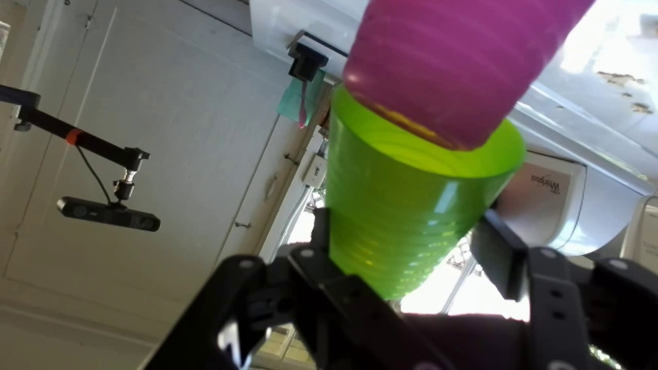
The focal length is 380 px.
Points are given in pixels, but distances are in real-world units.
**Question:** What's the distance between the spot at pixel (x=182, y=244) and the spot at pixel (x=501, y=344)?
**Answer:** 1.491 metres.

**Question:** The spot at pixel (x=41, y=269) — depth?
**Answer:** 1.383 metres.

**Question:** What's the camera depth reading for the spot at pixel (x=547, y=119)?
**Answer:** 0.403 metres.

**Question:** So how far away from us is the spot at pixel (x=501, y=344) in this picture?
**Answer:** 0.086 metres.

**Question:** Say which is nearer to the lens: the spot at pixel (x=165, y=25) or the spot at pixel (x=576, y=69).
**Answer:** The spot at pixel (x=576, y=69).

